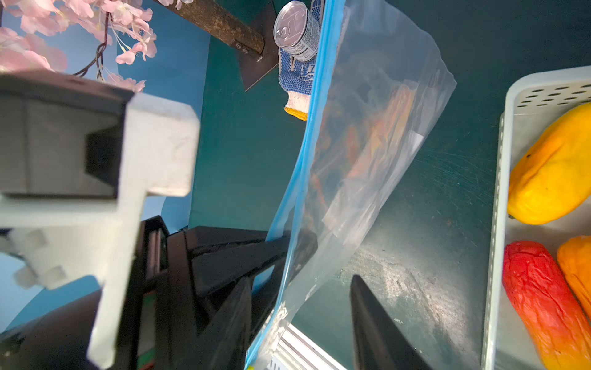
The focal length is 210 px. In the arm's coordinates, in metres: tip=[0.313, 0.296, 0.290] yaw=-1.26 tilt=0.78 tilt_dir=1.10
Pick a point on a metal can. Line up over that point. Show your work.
Metal can: at (297, 32)
Going straight down, the gripper lands at: (400, 217)
Gap right in the image ~ -0.146 m
Gap up in the image ~ 0.293 m
Image right, in the arm's axes = (cos(yaw), sin(yaw)) = (cos(-1.26), sin(-1.26)) = (0.306, -0.952)
Image up, in the arm's axes = (-sin(yaw), cos(yaw)) = (0.952, 0.306)
Move = gap right * image right + gap up * image up = -0.146 * (0.306, -0.952) + 0.293 * (0.952, 0.306) = (0.234, 0.229) m
New position = tip + move = (0.313, 0.296) + (0.234, 0.229) = (0.547, 0.525) m
Length of the move = sqrt(0.234**2 + 0.229**2) = 0.327 m
Already lined up (within 0.02 m)? 0.327 >= 0.02, so no
